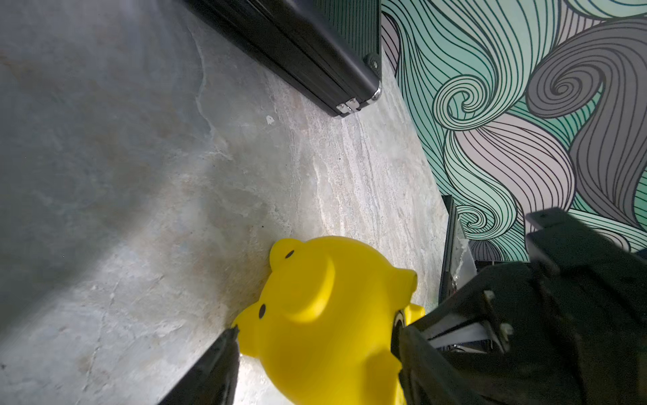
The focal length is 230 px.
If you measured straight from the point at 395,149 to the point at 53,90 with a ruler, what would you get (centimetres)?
Around 39.3 centimetres.
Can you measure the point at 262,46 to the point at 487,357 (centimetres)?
Around 24.7 centimetres.
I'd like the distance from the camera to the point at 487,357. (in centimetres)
Around 10.9 centimetres.
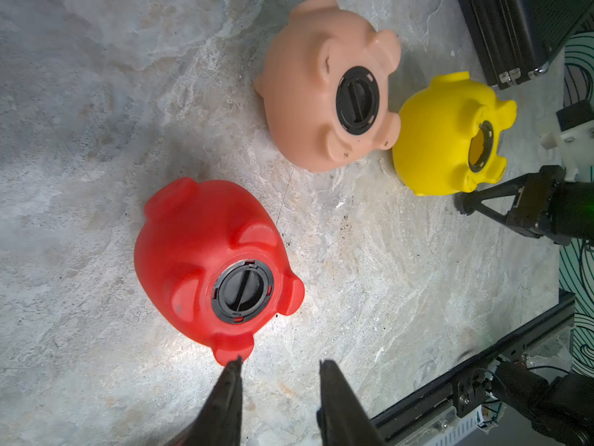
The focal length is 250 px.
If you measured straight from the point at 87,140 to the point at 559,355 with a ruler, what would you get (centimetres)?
Around 91.0 centimetres.
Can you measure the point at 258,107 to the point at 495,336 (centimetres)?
Around 55.8 centimetres.
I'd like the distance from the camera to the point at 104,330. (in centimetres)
Around 20.4 centimetres.
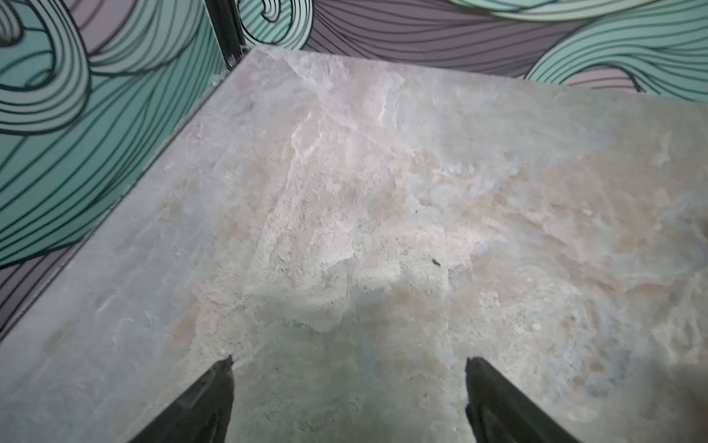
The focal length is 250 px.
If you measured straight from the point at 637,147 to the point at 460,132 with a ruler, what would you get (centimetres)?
Around 18.4 centimetres.
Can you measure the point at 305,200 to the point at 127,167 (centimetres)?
Around 21.0 centimetres.
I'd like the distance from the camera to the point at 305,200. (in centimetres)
Around 21.3 centimetres.
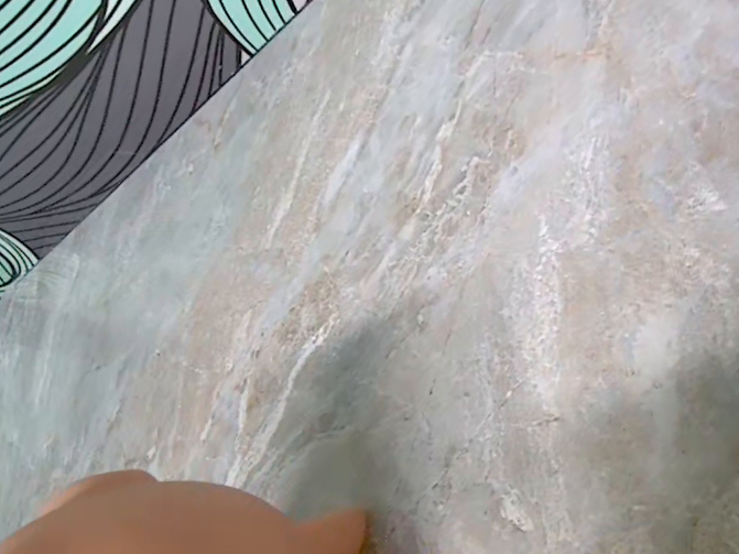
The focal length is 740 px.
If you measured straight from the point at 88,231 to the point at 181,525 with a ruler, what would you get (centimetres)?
Around 44.7 centimetres.
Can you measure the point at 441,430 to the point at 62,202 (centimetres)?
Around 53.9 centimetres.
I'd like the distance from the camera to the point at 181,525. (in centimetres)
Around 21.2 centimetres.
